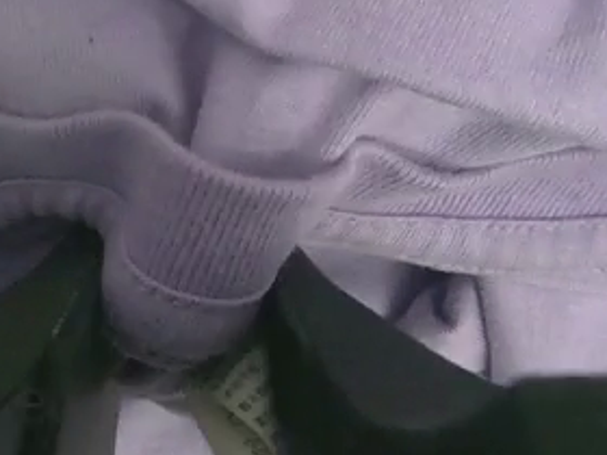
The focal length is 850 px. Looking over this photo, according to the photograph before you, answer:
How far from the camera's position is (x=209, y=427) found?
125 mm

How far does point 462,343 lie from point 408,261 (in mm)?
15

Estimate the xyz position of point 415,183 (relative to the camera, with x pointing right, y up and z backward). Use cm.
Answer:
(1.5, 0.6, -12.0)

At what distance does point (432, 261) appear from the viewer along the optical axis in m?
0.13

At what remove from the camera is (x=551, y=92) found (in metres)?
0.12

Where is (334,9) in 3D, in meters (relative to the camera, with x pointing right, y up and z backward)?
(0.004, 0.028, -0.110)

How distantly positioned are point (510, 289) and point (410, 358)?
5.5 centimetres

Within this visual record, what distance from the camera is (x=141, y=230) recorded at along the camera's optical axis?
11.0cm

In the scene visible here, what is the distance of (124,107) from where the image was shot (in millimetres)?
111

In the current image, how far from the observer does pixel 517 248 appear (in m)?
0.13

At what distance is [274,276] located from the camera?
0.369 ft

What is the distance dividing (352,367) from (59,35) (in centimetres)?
5.9

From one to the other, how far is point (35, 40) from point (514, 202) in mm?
71

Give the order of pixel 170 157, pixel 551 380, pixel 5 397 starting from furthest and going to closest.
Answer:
pixel 170 157 > pixel 5 397 > pixel 551 380

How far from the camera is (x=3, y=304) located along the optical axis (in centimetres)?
9.7

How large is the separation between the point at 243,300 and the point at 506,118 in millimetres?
42

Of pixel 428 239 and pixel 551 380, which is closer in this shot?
pixel 551 380

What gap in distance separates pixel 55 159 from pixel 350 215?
0.04 meters

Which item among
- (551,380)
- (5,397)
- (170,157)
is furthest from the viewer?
(170,157)

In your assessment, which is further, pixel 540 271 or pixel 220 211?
pixel 540 271

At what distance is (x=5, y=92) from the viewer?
109 mm

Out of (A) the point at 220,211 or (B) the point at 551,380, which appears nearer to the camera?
(B) the point at 551,380

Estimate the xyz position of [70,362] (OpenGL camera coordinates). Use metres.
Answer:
(-0.024, -0.014, -0.087)
